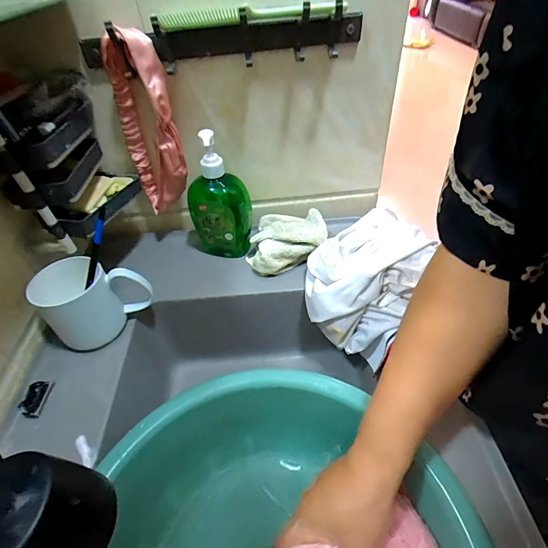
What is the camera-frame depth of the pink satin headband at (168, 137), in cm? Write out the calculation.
Opposite edges: (115, 25), (167, 210)
True size across the line of sight ≈ 26.0 cm
Apparent size = √((167 - 115)² + (210 - 25)²) = 192 px
Focal length ≈ 350 px
Depth = focal length × true size / apparent size = 350 × 26.0 / 192 = 47.4 cm
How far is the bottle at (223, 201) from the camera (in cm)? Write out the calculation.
Opposite edges: (211, 129), (211, 254)
True size across the line of sight ≈ 18.1 cm
Apparent size = 254 - 129 = 125 px
Depth = focal length × true size / apparent size = 350 × 18.1 / 125 = 50.7 cm
